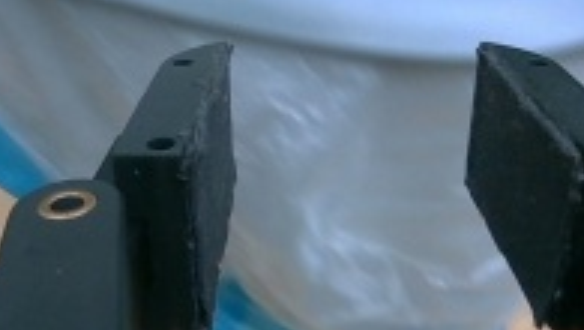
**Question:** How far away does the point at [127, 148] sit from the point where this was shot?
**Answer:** roughly 8.0 cm

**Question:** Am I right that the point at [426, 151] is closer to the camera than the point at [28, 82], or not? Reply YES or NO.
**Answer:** YES

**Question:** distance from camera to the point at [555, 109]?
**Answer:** roughly 8.6 cm

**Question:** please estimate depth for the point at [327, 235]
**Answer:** roughly 15.2 cm

